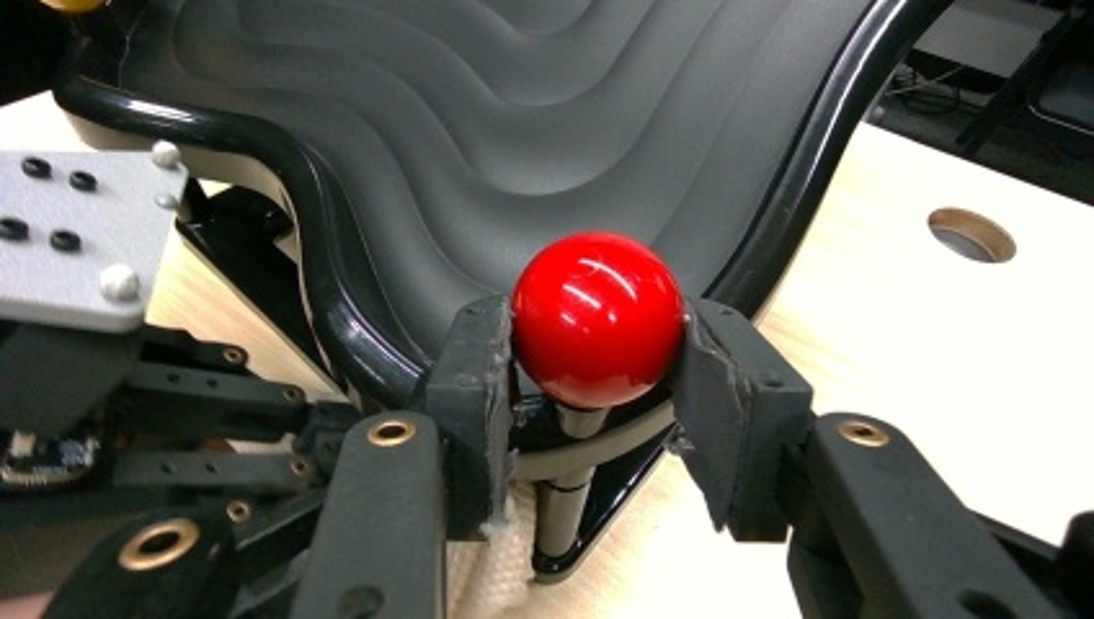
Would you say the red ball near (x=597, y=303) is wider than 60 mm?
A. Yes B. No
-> B
